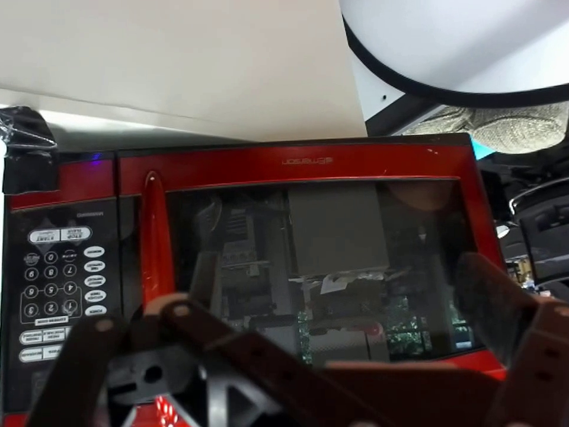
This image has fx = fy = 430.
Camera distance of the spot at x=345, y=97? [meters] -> ~0.591 metres
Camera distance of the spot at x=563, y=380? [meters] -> ~0.087 metres
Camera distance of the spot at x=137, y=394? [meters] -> ~0.113 metres
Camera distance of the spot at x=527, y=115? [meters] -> ~0.834 metres
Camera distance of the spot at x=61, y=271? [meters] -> ~0.361 metres
